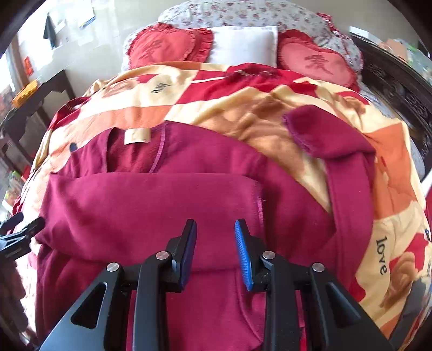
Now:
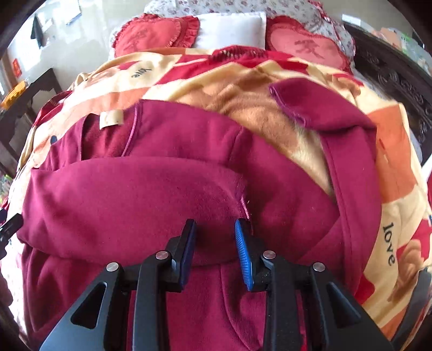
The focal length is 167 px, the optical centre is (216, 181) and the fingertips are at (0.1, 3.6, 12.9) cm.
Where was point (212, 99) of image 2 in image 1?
[232, 126]
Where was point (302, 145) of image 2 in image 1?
[308, 170]
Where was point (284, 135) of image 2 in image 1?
[294, 161]
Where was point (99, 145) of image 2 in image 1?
[124, 159]
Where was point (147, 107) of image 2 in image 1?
[174, 130]
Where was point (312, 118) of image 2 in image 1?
[318, 147]
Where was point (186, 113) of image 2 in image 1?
[211, 138]
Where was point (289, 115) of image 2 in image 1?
[299, 144]
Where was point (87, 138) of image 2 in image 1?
[112, 151]
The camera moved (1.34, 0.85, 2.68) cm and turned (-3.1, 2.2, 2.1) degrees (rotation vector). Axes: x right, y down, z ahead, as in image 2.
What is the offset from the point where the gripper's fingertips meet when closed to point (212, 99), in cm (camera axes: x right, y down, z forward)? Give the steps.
Same point in image 1: (232, 126)
Lens distortion: too large to triangulate
Depth by eye: about 15.2 cm
Right of the camera: about -0.4 cm
Down from the camera: about -8.2 cm
Offset = (right, down, depth) - fingertips = (-0.4, -8.2, 15.2) - (0.1, 3.6, 12.9) = (-0.5, -11.8, 2.3) cm
Is that point where the fingertips would close? no
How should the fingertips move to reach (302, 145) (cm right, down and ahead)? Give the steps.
Same point in image 1: (308, 170)
Lens distortion: too large to triangulate
Depth by eye: about 13.4 cm
Right of the camera: about 7.8 cm
Down from the camera: about -3.3 cm
Offset = (right, down, depth) - fingertips = (7.8, -3.3, 13.4) - (0.1, 3.6, 12.9) = (7.7, -6.9, 0.5) cm
Is that point where the fingertips would close? no
